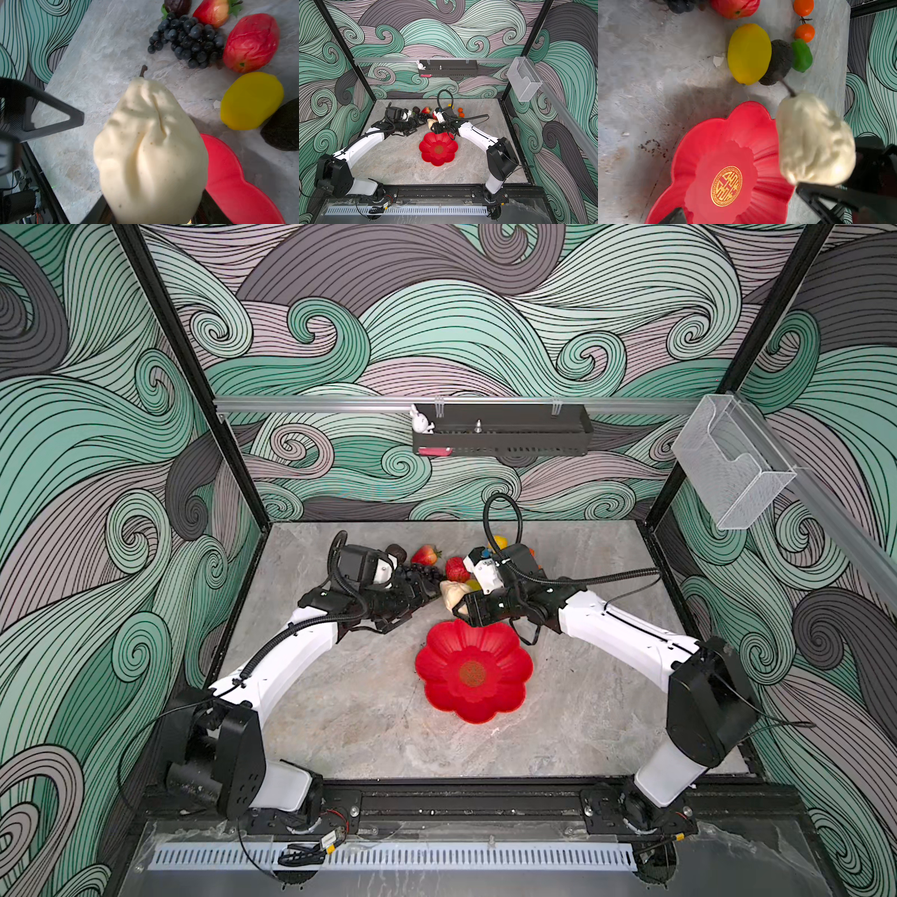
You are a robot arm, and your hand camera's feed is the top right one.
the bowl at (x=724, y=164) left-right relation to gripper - Left.
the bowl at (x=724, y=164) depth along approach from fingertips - 16 cm.
